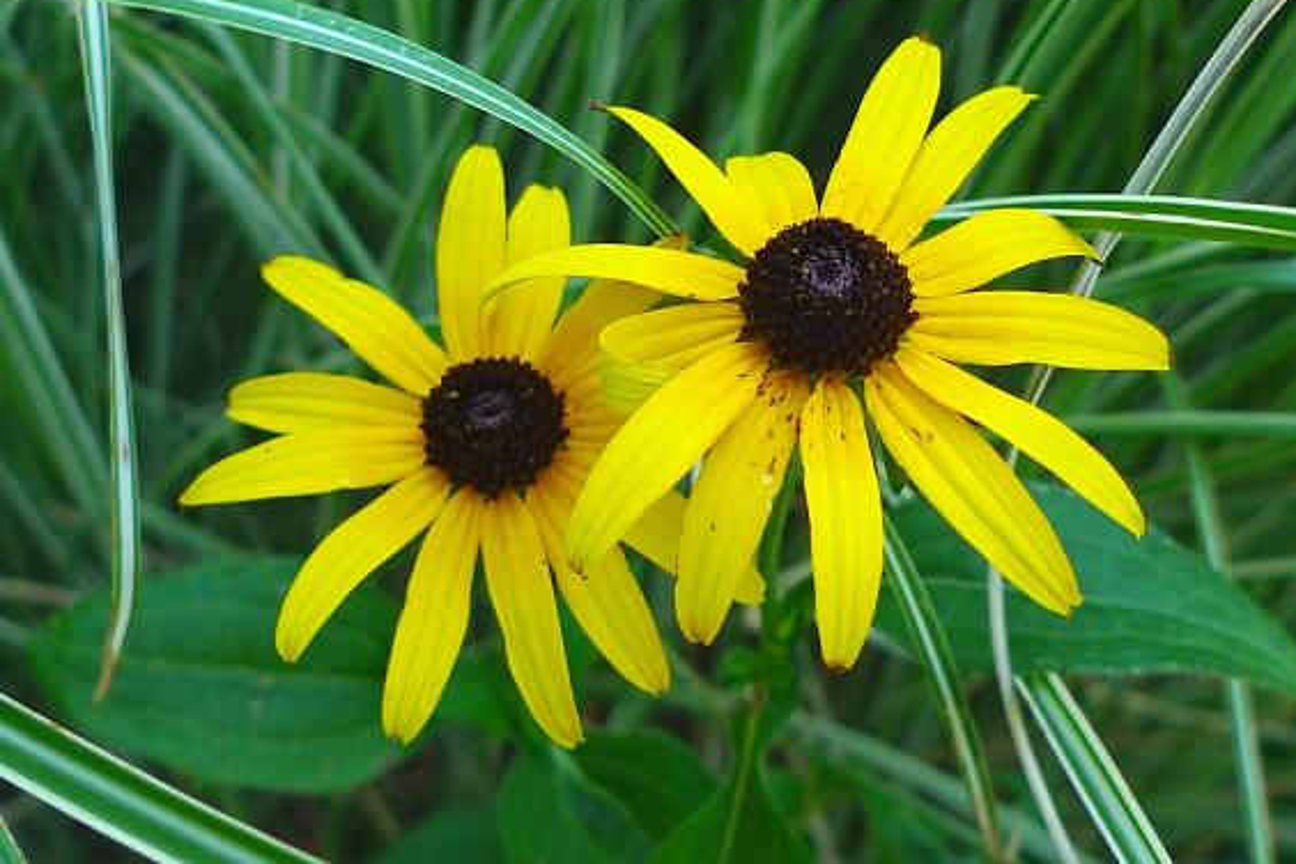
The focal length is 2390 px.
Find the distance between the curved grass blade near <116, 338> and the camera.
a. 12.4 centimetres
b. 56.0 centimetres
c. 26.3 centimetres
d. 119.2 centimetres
c
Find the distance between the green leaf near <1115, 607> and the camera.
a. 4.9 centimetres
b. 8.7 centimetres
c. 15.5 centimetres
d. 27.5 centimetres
d
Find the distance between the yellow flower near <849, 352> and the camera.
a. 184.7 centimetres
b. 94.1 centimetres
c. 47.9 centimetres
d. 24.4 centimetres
d
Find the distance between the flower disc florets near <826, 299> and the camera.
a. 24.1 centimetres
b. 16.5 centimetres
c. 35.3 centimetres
a
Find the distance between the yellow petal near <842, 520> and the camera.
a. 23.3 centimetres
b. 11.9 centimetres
a
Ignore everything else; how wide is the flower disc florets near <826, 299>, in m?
0.018 metres.
